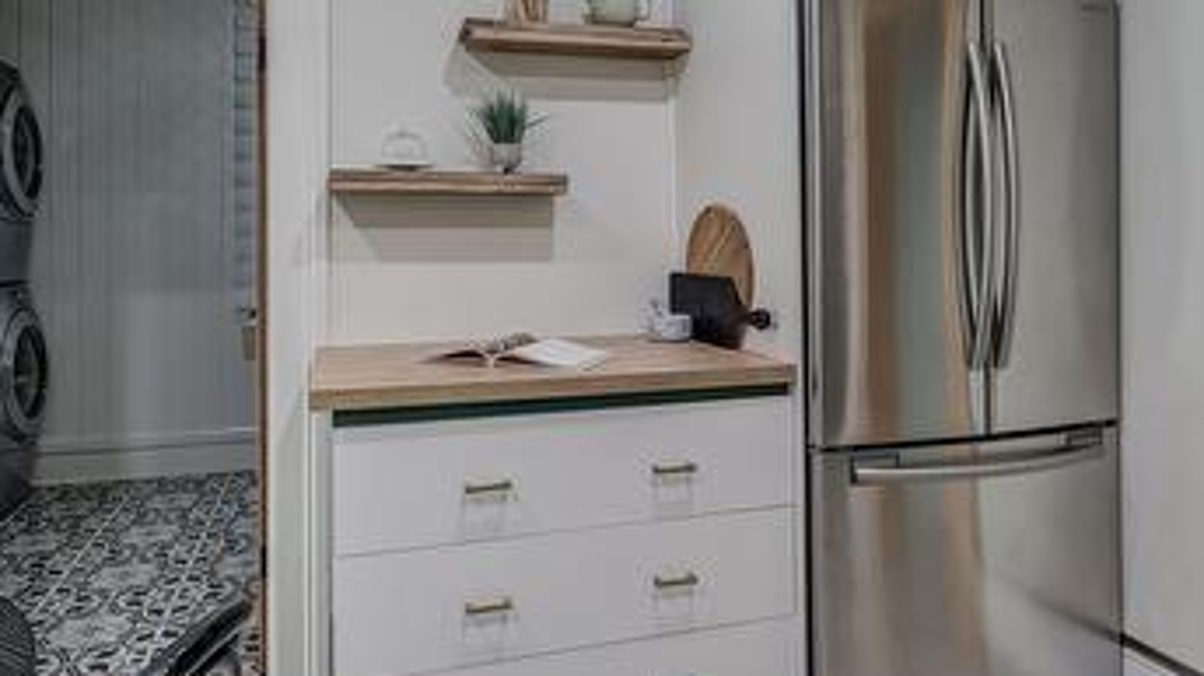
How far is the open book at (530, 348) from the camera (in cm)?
207.6
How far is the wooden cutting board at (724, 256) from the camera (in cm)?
237.9
